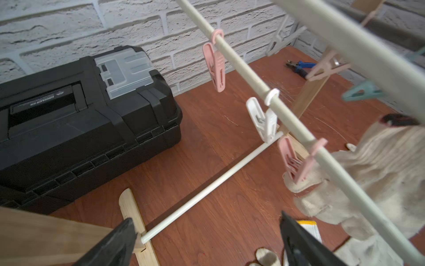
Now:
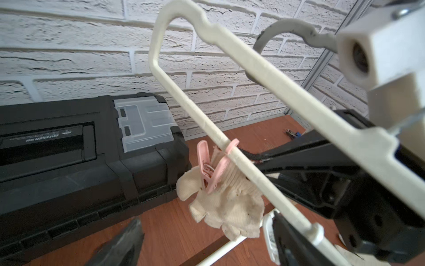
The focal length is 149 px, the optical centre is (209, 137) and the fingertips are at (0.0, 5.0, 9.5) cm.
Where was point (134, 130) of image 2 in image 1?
[116, 80]
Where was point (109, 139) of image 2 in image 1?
[95, 91]
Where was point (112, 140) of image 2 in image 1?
[98, 92]
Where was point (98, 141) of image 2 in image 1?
[86, 94]
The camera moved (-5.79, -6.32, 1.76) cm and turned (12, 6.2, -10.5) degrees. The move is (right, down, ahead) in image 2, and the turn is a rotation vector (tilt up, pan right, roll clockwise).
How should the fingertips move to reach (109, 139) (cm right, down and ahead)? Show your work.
Same point in image 1: (95, 91)
Lens distortion: small, but non-square pixels can throw off triangulation
Estimated depth ≈ 24.1 cm
Right of the camera = (x - centre x) * depth / focal length = (109 - 209) * 24.1 / 149 = -16.2 cm
Down from the camera = (y - centre y) * depth / focal length = (139 - 137) * 24.1 / 149 = 0.3 cm
From the fingertips = (right, down, depth) - fingertips = (-16.2, 0.3, 24.1) - (0.0, 5.0, 9.5) = (-16.2, -4.7, 14.6) cm
If I closed now, would that point be between the fingertips? no
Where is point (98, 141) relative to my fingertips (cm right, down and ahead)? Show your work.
Same point in image 1: (86, 94)
Lens distortion: small, but non-square pixels can throw off triangulation
Estimated depth ≈ 23.4 cm
Right of the camera = (x - centre x) * depth / focal length = (98 - 209) * 23.4 / 149 = -17.4 cm
Down from the camera = (y - centre y) * depth / focal length = (141 - 137) * 23.4 / 149 = 0.6 cm
From the fingertips = (right, down, depth) - fingertips = (-17.4, 0.6, 23.4) - (0.0, 5.0, 9.5) = (-17.4, -4.4, 13.9) cm
If I closed now, would that point be between the fingertips? no
